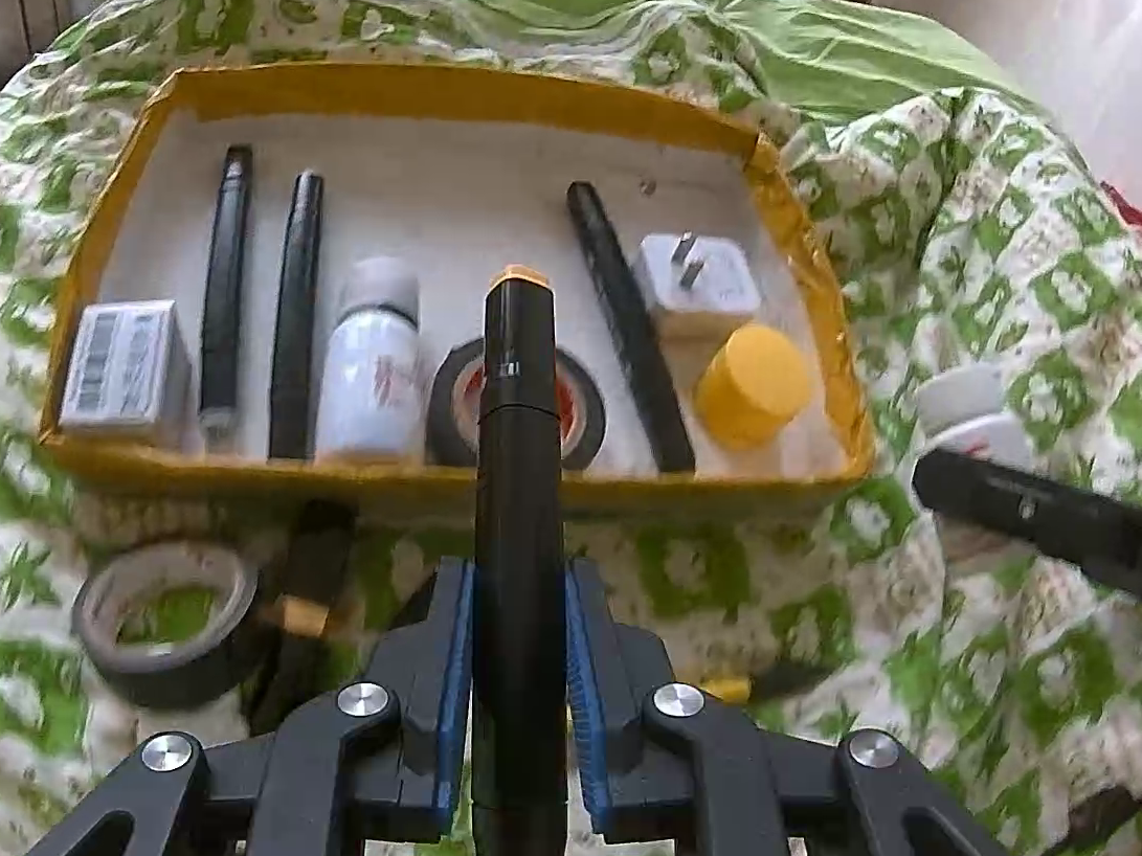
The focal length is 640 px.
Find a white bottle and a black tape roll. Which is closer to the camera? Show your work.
White bottle: at (374, 372), depth ≈ 19.5 cm
Black tape roll: at (187, 674), depth ≈ 13.7 cm
Depths: 13.7 < 19.5
Closer to the camera: black tape roll
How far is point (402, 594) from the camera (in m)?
0.198
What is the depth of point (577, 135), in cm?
29.4
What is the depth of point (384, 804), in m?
0.065
